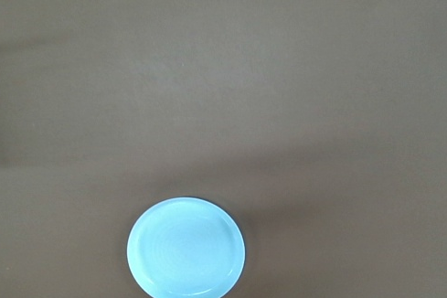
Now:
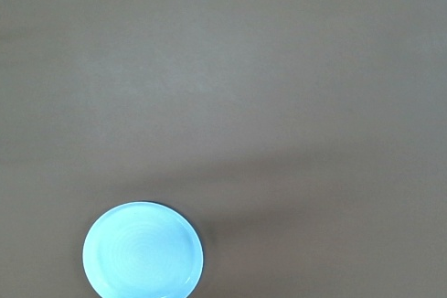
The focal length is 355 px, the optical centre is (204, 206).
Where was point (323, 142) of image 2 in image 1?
[364, 133]
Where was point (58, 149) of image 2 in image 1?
[103, 147]
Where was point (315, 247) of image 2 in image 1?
[357, 239]
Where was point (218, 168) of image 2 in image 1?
[259, 163]
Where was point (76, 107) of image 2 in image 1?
[119, 106]
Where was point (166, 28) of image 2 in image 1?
[207, 25]
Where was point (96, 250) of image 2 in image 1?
[139, 246]
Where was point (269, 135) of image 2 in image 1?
[310, 128]
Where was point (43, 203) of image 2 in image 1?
[88, 200]
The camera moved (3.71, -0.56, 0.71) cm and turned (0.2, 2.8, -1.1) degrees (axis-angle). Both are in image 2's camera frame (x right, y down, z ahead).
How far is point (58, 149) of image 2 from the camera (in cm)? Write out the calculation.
In image 1: (103, 147)
Lens distortion: small
With the camera's turn undone = (103, 147) rotated by (-0.2, -2.8, 1.1) degrees = (85, 145)
Disparity in x = 85 - 58 = 27 px
Pixels from centre = 85 - 204 = -119 px
Depth = (focal length * move right - pixels from centre * move ahead) / disparity = (355 * 3.71 - (-119) * 0.71) / 27 = (1317.05 - (-84.49)) / 27 = 1401.54 / 27 = 51.9 cm
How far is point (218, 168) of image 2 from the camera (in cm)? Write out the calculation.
In image 1: (259, 163)
Lens distortion: small
With the camera's turn undone = (259, 163) rotated by (-0.2, -2.8, 1.1) degrees = (242, 165)
Disparity in x = 242 - 218 = 24 px
Pixels from centre = 242 - 204 = 38 px
Depth = (focal length * move right - pixels from centre * move ahead) / disparity = (355 * 3.71 - 38 * 0.71) / 24 = (1317.05 - 26.98) / 24 = 1290.07 / 24 = 53.8 cm
